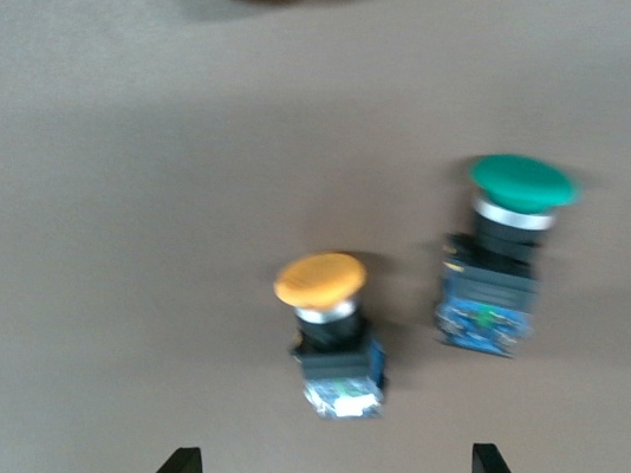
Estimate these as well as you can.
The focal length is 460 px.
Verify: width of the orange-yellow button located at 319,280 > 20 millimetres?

yes

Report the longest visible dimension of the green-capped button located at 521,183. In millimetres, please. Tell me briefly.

About 37 millimetres.

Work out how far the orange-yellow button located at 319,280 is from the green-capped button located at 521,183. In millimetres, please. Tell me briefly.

approx 88 millimetres

